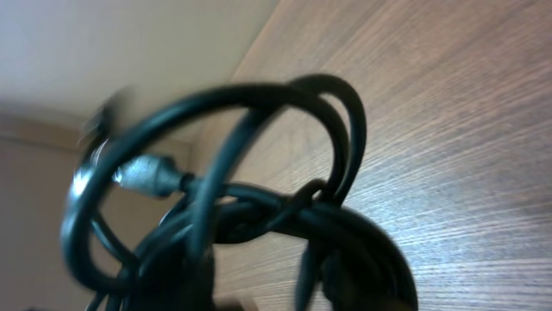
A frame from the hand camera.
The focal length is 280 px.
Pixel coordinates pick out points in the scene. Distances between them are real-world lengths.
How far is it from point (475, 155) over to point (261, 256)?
276 mm
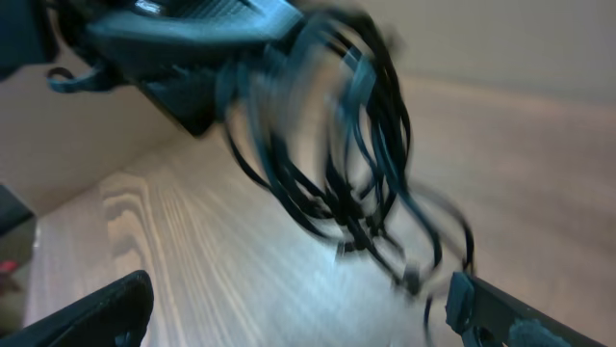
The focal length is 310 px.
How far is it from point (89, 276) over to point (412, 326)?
493 mm
